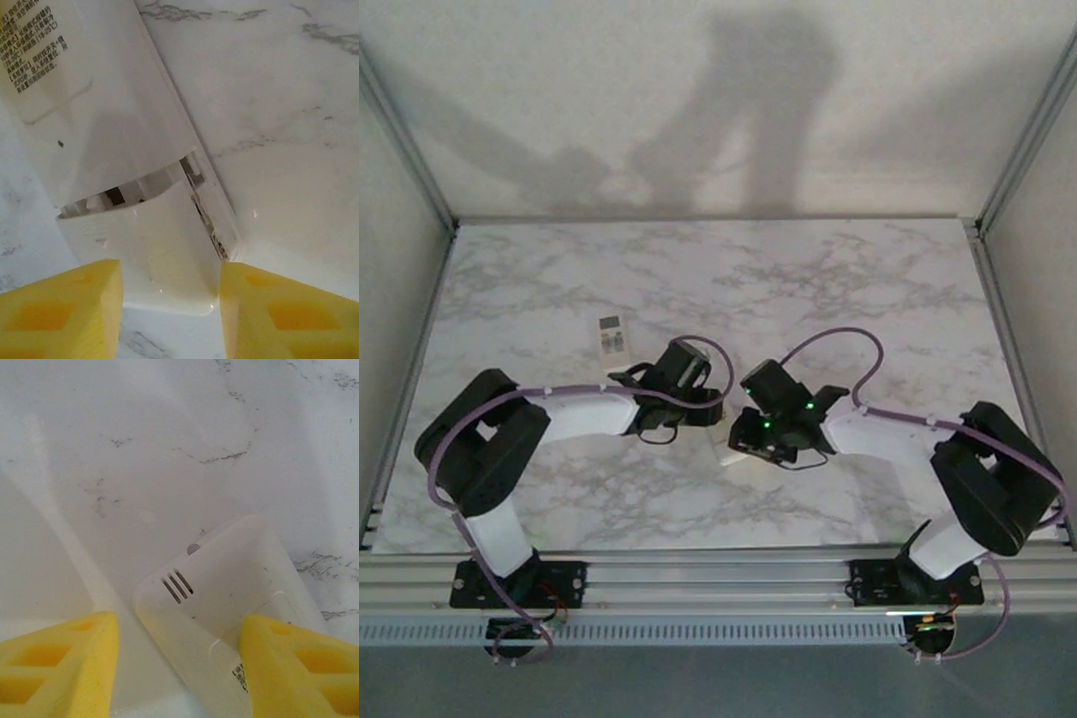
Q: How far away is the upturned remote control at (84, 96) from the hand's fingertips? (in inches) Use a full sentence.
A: The upturned remote control at (84, 96) lies roughly 2.0 in from the fingertips.
